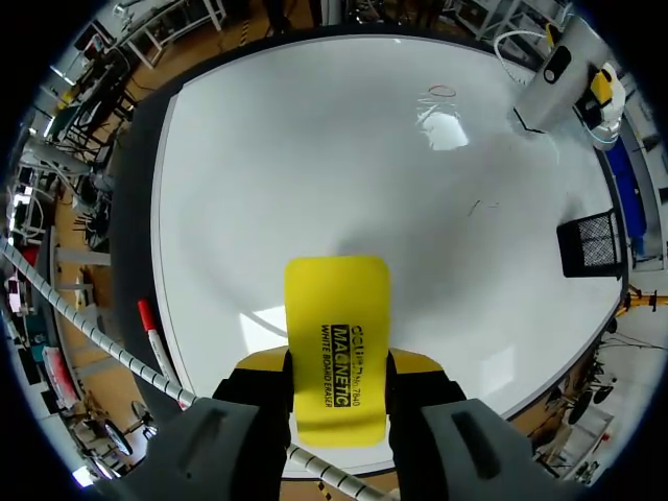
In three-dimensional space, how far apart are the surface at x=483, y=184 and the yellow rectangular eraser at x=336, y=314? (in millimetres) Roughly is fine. About 207 millimeters.
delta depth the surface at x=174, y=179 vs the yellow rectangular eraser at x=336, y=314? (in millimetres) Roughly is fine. About 100 millimeters.
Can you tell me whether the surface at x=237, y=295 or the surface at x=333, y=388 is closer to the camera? The surface at x=333, y=388.
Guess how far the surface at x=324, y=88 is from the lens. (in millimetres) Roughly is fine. About 199 millimeters.
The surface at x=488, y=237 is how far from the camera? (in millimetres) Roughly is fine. About 183 millimeters.
